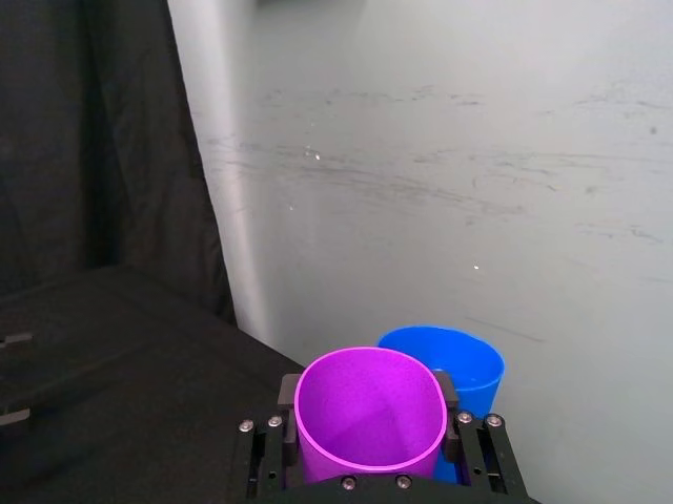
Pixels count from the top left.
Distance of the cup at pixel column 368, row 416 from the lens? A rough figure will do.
around 17 cm
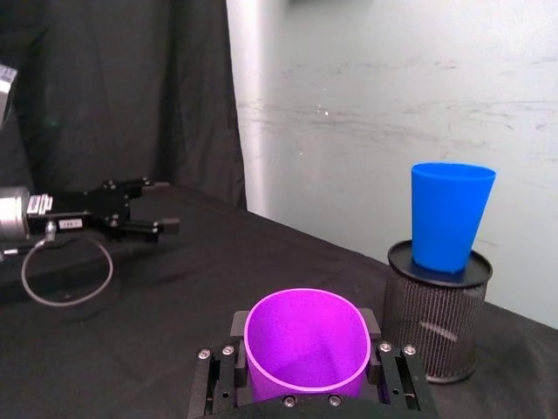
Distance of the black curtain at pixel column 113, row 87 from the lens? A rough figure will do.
around 79 cm
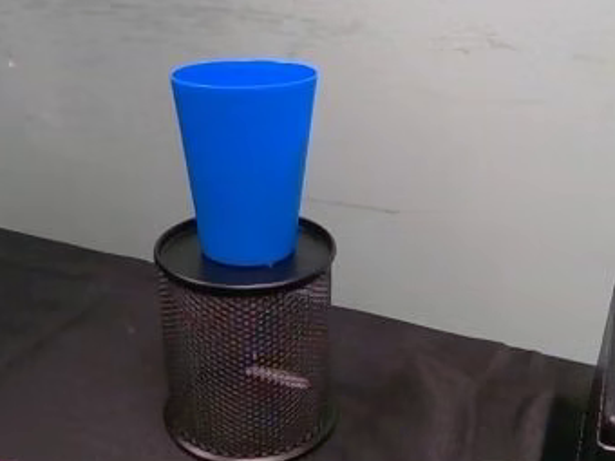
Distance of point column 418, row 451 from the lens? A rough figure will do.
around 34 cm
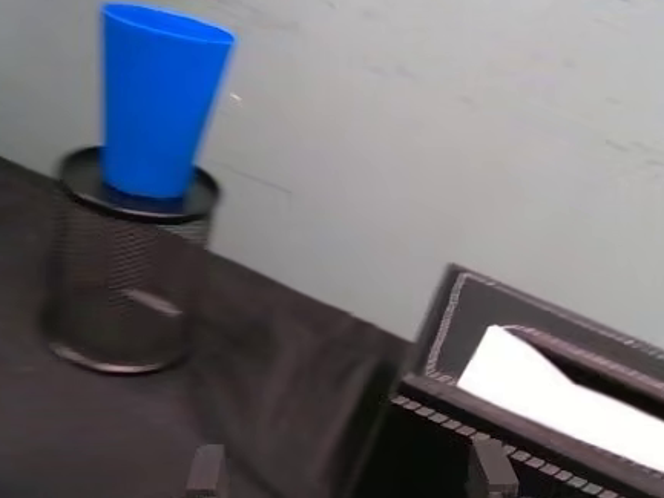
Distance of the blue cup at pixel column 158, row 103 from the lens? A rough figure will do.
around 27 cm
